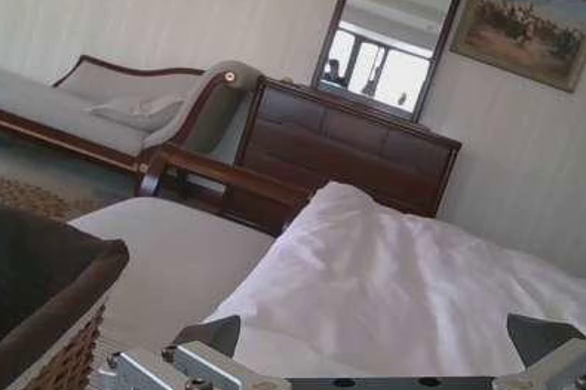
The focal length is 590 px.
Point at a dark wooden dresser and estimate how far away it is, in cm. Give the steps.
Pixel: (306, 137)
Edge pixels: (248, 118), (446, 186)
Apparent size = √((446 - 248)² + (186 - 118)²) = 209 px
Actual size ≈ 112.2 cm
Depth = focal length · actual size / apparent size = 590 · 112.2 / 209 = 316.7 cm
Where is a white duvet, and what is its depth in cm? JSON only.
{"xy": [368, 289], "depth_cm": 81.3}
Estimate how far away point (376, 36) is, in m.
3.50
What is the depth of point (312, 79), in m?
3.54
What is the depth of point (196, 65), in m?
3.58
